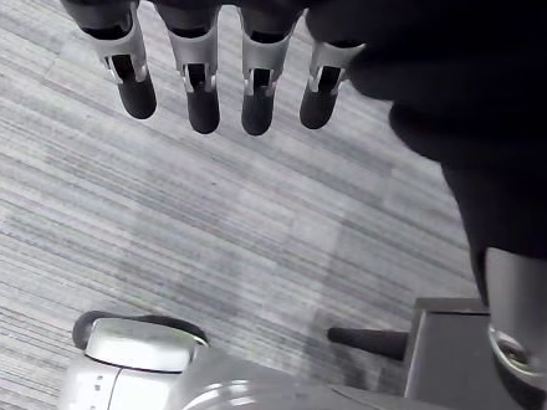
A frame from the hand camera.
What distance separates the surface at [143, 250] from the camera?
Answer: 58.7 cm
Between the surface at [257, 384] and the surface at [121, 188], what's closest to the camera?
Answer: The surface at [257, 384]
I need to know: is the surface at [290, 323] over 31 cm from the camera? True or false?
Answer: True
Which of the surface at [128, 380] and the surface at [249, 328] is the camera farther from?
Answer: The surface at [249, 328]
What distance separates the surface at [404, 160] from the camera?
Answer: 74.8 cm
